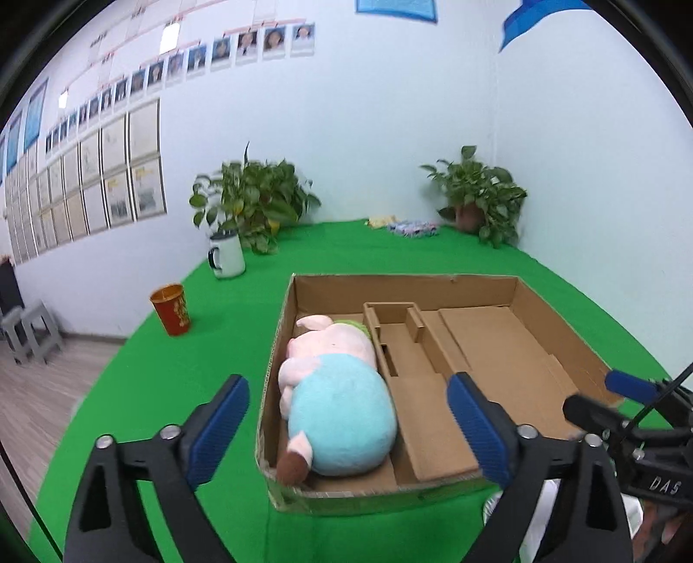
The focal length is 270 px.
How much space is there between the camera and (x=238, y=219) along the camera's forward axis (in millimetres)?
855

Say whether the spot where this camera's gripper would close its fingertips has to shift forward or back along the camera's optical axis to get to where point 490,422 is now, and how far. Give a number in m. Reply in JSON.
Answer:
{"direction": "back", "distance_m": 0.059}

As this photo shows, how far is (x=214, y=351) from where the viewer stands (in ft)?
1.291

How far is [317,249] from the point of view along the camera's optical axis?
82.7 cm

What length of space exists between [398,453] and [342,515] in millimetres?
79

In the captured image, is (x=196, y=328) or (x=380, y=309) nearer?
(x=380, y=309)

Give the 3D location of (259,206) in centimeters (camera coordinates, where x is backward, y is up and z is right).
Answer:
(-83.5, 32.2, -29.7)

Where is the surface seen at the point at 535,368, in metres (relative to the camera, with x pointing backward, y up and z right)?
(-0.335, -0.106, 0.297)

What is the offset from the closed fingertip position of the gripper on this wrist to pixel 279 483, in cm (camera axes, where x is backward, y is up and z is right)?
(-2.2, -9.3, -4.7)

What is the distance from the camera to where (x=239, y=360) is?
0.379 meters

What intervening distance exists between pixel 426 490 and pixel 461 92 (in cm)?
139.3

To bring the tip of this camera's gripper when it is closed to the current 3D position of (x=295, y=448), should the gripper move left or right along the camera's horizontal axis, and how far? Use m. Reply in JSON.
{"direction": "left", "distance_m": 0.036}

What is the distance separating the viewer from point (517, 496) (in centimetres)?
4.2

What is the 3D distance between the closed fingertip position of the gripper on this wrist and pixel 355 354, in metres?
0.122

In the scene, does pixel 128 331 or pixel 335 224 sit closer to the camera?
pixel 335 224

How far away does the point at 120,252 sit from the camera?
1087 mm

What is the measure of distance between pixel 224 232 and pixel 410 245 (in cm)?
58.0

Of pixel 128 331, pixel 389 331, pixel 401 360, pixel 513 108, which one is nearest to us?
pixel 401 360

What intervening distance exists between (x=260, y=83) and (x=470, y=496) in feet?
4.513

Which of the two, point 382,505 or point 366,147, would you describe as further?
point 366,147

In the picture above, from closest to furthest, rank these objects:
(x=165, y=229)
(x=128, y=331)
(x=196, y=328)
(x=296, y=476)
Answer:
(x=296, y=476)
(x=196, y=328)
(x=165, y=229)
(x=128, y=331)

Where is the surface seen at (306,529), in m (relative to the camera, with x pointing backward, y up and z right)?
(-0.173, -0.204, -0.036)

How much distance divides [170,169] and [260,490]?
1323 millimetres

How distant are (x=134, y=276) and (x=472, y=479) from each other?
5.480 ft

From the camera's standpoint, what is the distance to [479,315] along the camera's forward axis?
46.8cm

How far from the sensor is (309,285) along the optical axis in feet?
1.492

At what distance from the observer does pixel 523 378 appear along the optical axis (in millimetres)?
322
